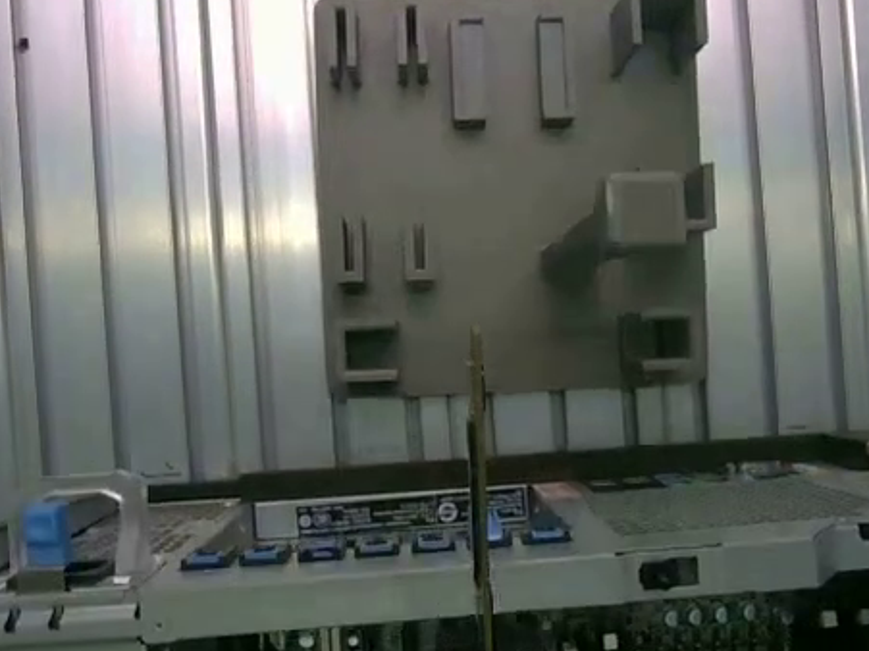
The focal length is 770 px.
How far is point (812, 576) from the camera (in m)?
0.251
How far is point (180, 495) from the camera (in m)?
0.407
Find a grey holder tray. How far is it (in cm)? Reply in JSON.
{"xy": [519, 187], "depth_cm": 41.2}
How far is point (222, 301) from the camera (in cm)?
41.5
